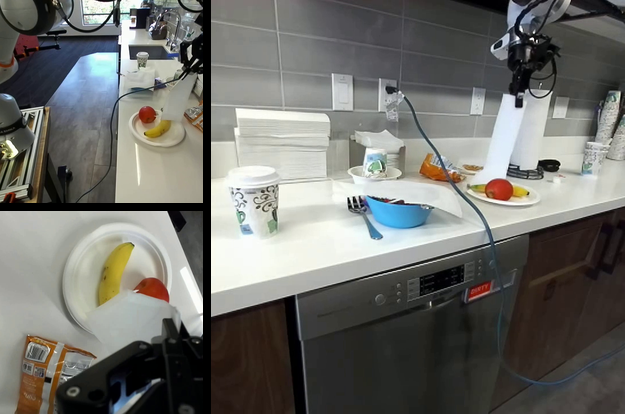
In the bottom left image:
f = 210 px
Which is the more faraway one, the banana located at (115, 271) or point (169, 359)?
the banana located at (115, 271)
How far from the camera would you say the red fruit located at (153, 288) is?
about 37.4 centimetres
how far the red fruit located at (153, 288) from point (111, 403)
about 30.9 centimetres
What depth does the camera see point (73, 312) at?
about 39.6 centimetres
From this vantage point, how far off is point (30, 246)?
about 36.1 centimetres
